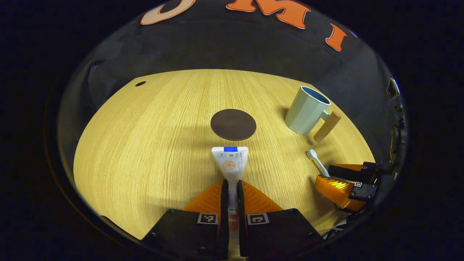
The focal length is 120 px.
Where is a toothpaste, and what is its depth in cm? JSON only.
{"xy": [231, 162], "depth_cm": 12.8}
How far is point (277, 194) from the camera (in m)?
0.140
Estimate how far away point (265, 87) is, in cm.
35.7
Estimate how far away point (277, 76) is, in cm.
47.7
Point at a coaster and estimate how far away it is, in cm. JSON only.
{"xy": [233, 124], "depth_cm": 22.1}
